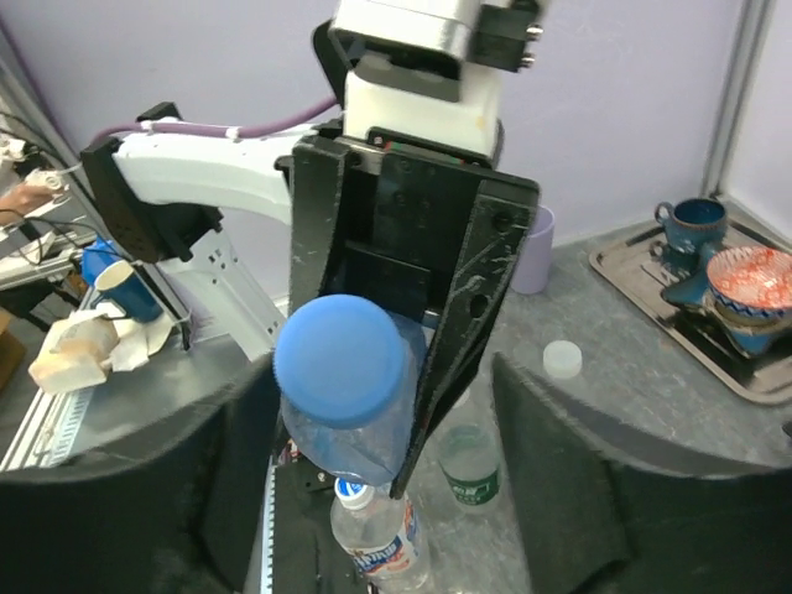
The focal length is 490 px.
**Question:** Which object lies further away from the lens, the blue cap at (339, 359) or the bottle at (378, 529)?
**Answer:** The bottle

